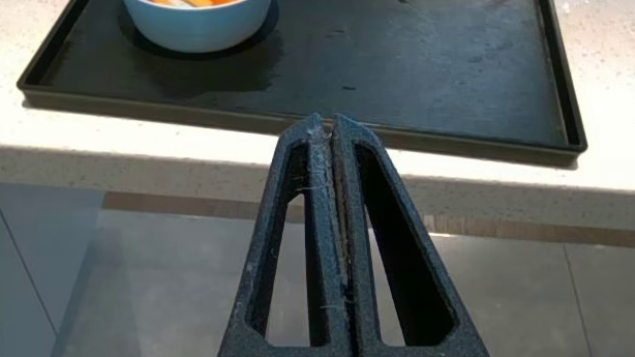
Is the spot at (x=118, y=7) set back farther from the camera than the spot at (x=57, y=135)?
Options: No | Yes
Yes

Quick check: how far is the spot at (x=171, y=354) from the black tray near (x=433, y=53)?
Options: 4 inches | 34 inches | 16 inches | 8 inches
34 inches

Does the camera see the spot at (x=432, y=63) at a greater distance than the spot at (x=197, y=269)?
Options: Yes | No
No

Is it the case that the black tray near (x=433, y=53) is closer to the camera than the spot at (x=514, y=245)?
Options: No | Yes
Yes

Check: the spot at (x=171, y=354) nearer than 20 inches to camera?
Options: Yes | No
No

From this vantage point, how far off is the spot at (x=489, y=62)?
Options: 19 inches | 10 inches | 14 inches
19 inches

